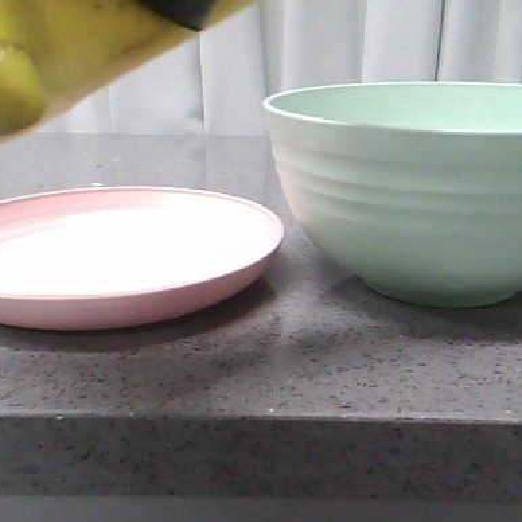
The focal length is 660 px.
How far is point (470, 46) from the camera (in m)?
0.790
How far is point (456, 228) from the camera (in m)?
0.274
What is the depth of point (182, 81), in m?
0.814
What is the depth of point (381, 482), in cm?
26.1
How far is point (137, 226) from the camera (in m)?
0.452
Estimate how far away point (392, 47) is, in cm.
78.7
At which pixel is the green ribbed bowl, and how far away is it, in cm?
(432, 193), 26.7 cm
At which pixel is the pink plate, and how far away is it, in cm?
(8, 260), 40.0 cm
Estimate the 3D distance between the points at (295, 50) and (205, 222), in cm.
43.6
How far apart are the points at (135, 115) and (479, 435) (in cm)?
70.2
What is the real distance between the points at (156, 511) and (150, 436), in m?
0.056
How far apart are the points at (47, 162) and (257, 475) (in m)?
0.724
